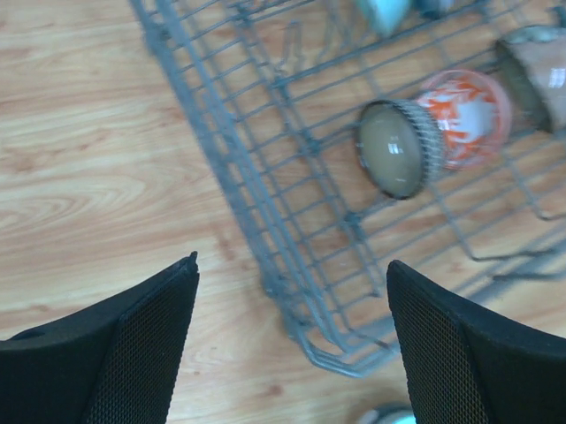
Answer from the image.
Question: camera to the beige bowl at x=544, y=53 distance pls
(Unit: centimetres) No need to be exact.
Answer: Approx. 39 cm

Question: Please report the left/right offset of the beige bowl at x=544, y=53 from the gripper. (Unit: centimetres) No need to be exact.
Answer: Right: 25 cm

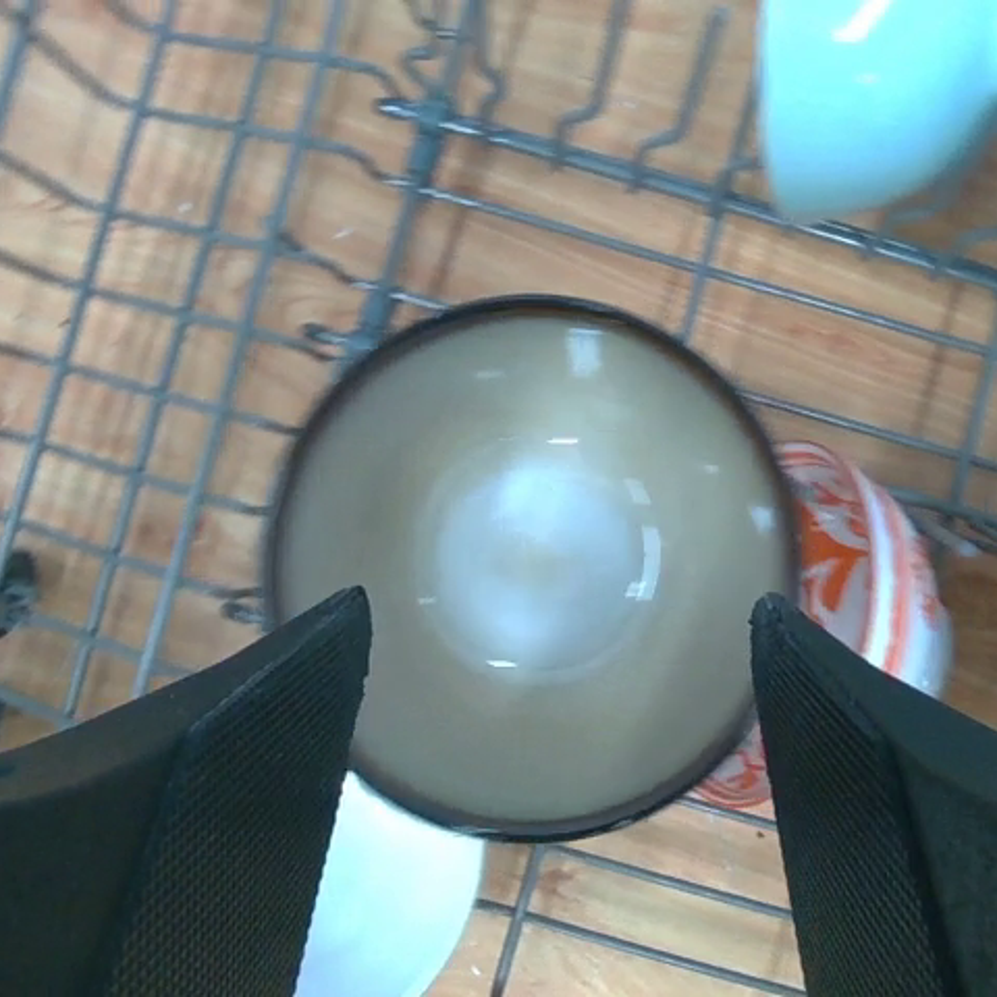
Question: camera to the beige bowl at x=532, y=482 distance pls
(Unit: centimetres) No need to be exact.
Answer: Approx. 20 cm

